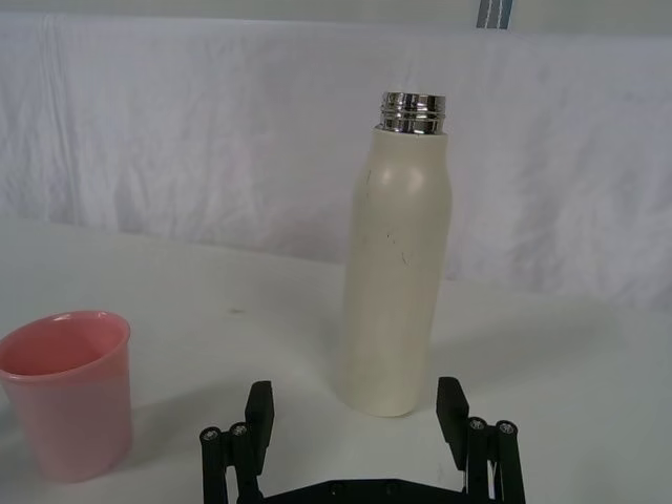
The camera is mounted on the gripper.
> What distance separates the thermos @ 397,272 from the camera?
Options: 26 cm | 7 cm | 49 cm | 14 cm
26 cm
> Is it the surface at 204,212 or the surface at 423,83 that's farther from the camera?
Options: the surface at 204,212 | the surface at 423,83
the surface at 204,212
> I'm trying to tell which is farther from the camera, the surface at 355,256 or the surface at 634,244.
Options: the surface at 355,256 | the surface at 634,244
the surface at 634,244
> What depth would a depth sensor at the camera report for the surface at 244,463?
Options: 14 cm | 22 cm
14 cm
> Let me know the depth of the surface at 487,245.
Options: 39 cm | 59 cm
59 cm
